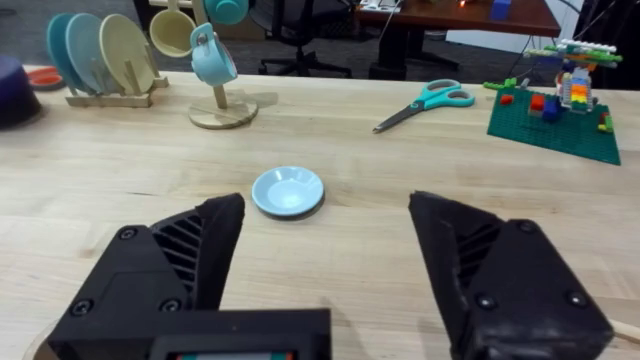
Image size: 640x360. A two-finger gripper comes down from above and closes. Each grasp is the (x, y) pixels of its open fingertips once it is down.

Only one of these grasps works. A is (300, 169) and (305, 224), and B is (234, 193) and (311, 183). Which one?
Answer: A

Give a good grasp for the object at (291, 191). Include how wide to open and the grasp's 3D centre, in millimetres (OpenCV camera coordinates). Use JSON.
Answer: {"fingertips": [[247, 199], [328, 192]], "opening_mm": 90, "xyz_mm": [-40, 24, 410]}

